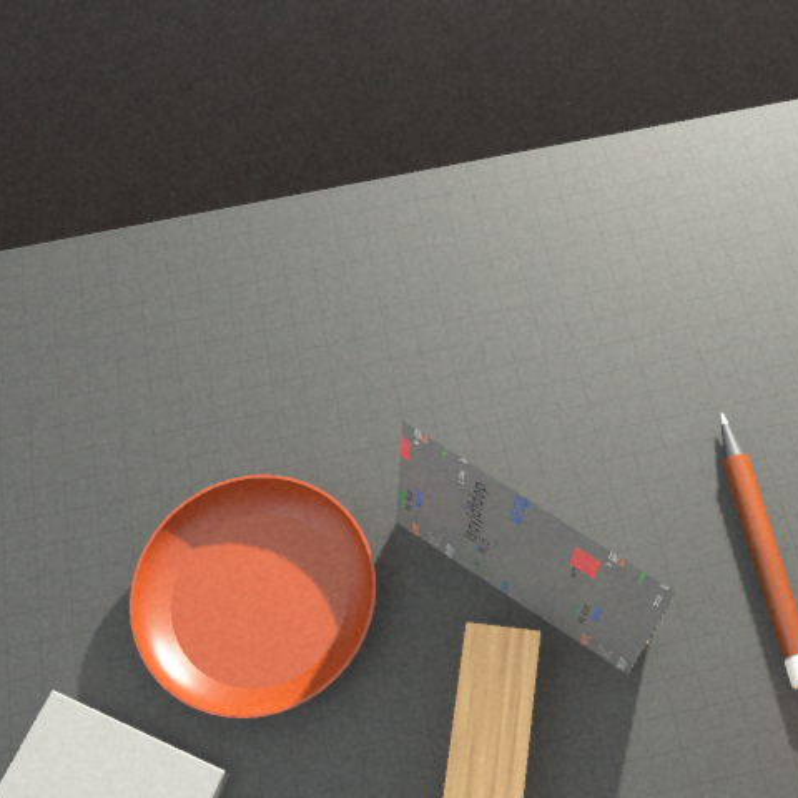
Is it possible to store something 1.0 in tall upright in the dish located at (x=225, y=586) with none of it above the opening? no
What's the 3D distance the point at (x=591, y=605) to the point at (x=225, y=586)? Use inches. 5.8 in
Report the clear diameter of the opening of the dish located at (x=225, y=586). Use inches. 3.7 in
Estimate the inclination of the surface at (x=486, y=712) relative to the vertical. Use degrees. 90 degrees
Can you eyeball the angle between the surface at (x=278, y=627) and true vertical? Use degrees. 90 degrees
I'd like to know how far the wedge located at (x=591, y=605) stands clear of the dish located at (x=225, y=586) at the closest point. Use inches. 0.7 in
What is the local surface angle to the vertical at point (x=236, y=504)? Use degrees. 55 degrees
